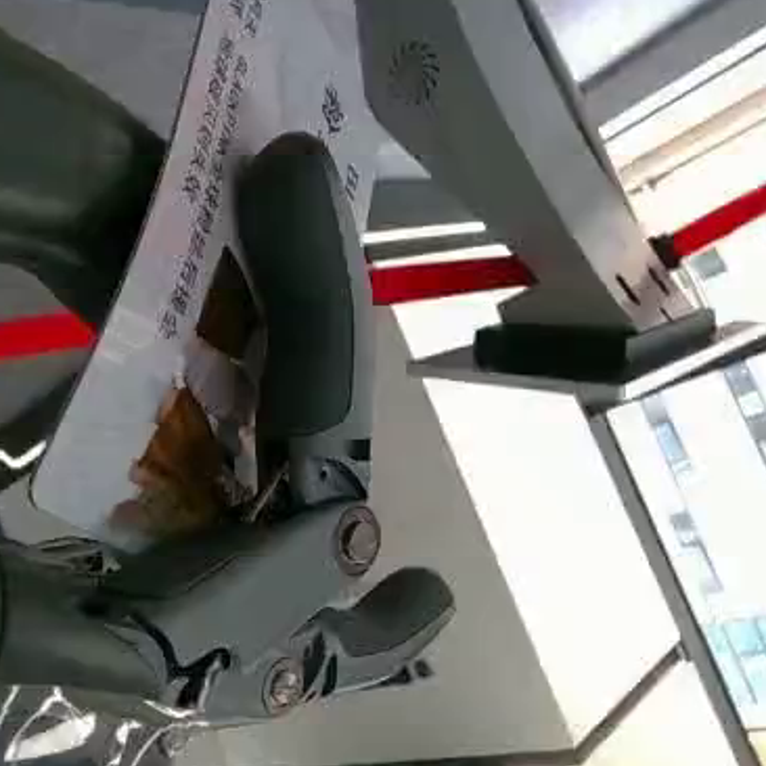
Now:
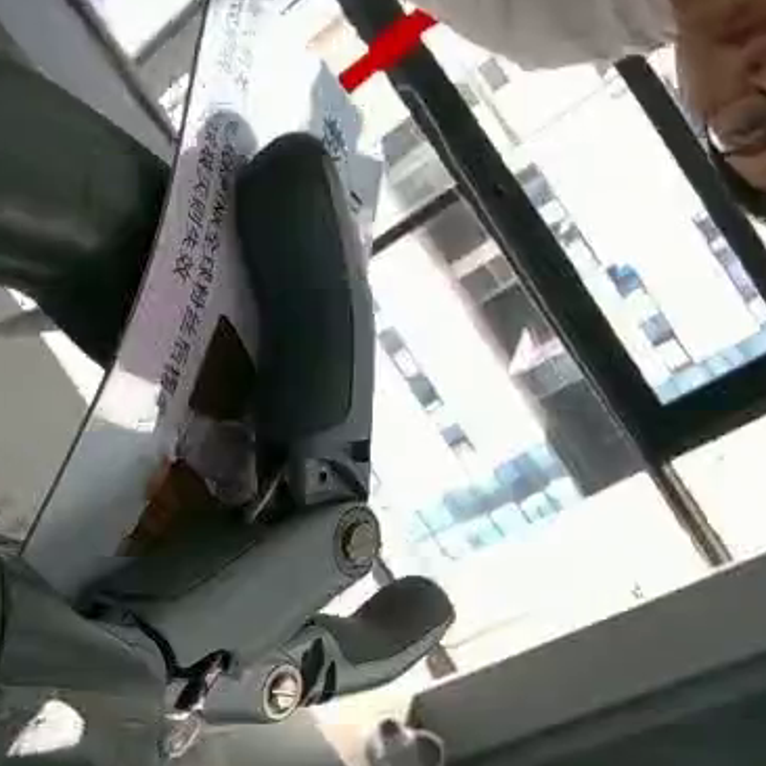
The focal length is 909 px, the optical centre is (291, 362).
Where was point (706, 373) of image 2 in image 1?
out of view
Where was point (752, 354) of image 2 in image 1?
out of view
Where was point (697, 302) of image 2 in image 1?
out of view
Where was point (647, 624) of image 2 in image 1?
out of view
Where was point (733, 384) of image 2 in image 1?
out of view
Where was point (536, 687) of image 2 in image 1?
out of view
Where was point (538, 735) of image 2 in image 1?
out of view
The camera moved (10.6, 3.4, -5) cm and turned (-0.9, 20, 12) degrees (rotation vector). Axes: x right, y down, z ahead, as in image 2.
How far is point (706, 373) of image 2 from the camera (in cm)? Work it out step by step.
Match in image 1: out of view, so can't triangulate
Depth by eye: about 335.0 cm
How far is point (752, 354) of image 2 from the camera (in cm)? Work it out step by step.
Match in image 1: out of view, so can't triangulate
Depth by eye: about 327.2 cm
